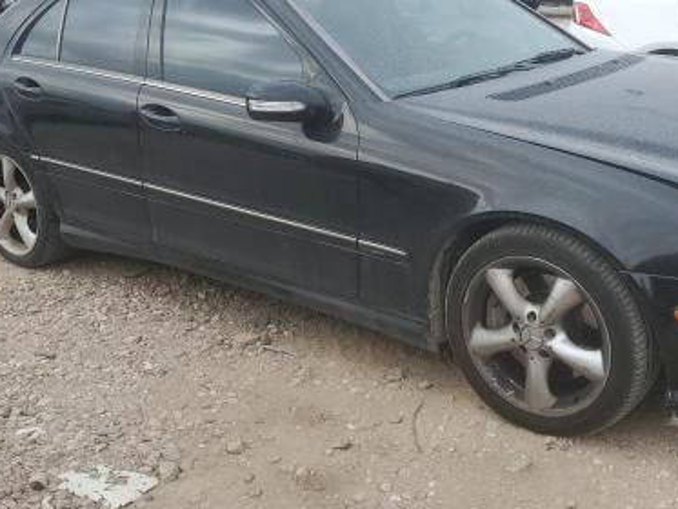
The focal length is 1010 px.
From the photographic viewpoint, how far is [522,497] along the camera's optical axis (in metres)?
2.96

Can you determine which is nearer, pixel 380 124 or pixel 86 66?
pixel 380 124

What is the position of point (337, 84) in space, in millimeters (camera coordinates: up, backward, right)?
(590, -3475, -6)

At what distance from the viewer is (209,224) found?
394 centimetres

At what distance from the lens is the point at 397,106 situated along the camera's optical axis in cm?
339

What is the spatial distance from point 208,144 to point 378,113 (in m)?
0.76

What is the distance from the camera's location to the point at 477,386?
11.0ft

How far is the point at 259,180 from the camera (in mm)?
3682

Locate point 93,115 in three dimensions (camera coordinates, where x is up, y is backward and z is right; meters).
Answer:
(0.57, -4.20, -1.01)

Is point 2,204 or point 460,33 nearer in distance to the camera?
point 460,33

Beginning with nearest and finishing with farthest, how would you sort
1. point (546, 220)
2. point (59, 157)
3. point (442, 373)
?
1. point (546, 220)
2. point (442, 373)
3. point (59, 157)

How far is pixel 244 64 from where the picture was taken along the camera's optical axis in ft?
12.3

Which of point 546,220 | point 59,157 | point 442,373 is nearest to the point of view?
point 546,220

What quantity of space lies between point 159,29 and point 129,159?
1.75 ft

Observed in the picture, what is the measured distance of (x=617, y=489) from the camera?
9.68ft

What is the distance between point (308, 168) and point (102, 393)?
1118 mm

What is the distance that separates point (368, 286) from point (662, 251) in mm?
1089

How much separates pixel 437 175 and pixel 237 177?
34.3 inches

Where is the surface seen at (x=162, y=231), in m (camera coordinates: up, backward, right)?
(0.09, -4.15, -0.71)

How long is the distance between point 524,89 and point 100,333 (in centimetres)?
200

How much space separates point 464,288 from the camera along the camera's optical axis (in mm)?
3227

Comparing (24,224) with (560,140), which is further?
(24,224)

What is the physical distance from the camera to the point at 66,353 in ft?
13.4
